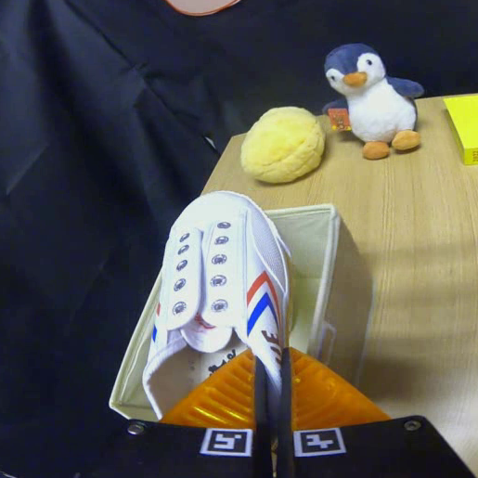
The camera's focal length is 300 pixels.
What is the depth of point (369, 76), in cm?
41.0
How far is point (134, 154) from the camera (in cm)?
92.4
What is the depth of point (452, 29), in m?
0.434
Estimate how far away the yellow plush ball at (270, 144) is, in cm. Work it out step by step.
Actual size ≈ 14.3 cm
Opposite edges: (242, 144), (323, 144)
Size in pixels = 323 − 242 = 81 px
Distance = focal length × actual size / size in pixels = 300 × 14.3 / 81 = 53.0 cm
